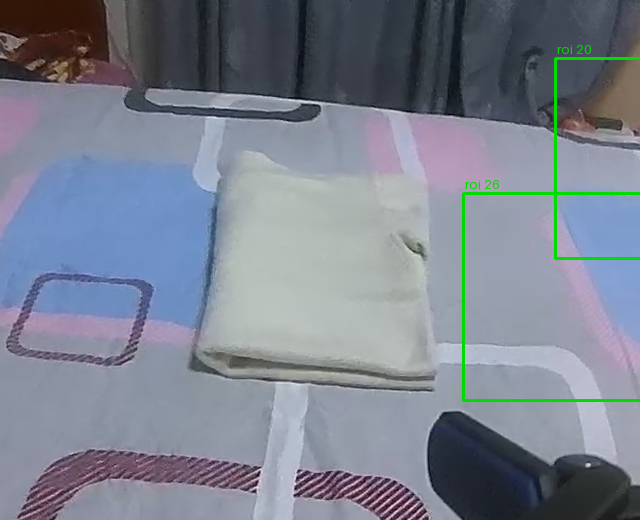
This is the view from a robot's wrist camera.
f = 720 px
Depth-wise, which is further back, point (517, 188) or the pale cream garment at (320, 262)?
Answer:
point (517, 188)
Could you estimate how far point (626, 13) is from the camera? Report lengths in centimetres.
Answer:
roughly 153.0cm
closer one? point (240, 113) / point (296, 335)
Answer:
point (296, 335)
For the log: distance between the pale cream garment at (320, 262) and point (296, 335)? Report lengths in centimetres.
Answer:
roughly 9.9cm
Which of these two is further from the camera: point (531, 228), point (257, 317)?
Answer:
point (531, 228)
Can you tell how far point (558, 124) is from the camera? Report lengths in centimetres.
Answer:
roughly 166.0cm
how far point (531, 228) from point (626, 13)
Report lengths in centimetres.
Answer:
roughly 112.6cm
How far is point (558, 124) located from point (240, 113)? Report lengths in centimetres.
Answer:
roughly 105.5cm
